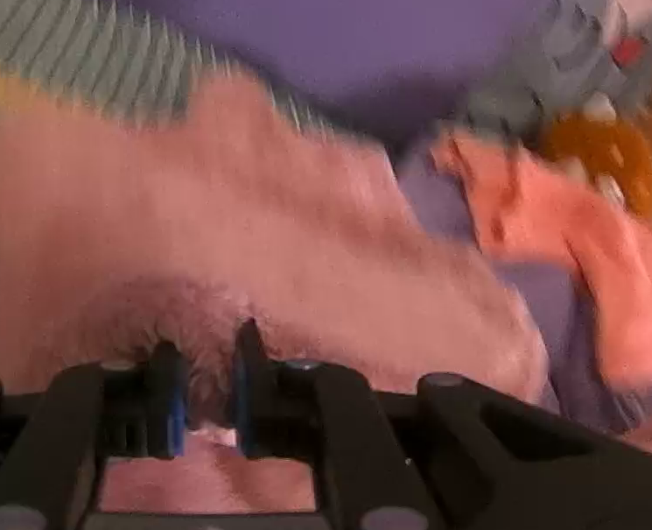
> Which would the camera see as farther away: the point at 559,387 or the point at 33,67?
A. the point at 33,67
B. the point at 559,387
B. the point at 559,387
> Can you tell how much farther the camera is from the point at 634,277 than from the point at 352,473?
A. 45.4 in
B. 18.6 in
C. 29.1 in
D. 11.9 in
B. 18.6 in
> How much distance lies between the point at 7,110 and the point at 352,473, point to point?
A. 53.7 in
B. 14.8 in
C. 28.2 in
B. 14.8 in
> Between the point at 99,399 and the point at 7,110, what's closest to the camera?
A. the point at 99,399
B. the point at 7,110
A. the point at 99,399
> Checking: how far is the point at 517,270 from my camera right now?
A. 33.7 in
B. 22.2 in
B. 22.2 in
